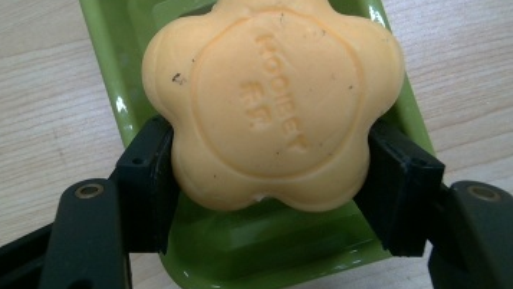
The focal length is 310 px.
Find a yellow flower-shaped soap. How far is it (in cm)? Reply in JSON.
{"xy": [272, 72], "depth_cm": 6.5}
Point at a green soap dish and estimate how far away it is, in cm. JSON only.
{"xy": [250, 250], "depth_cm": 11.5}
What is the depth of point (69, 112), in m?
0.14
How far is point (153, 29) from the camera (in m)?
0.13
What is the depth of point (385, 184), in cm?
7.4
